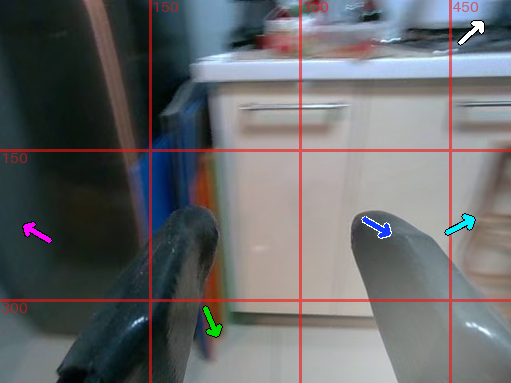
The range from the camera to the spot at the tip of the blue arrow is 8.2 centimeters.
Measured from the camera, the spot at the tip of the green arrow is 95.6 centimeters away.
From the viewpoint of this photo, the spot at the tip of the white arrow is 90.8 centimeters away.
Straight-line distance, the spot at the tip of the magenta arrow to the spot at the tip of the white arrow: 136.5 centimeters.
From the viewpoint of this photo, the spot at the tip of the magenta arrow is 84.4 centimeters away.
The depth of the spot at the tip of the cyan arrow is 80.9 centimeters.
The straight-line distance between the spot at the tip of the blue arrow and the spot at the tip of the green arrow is 98.0 centimeters.
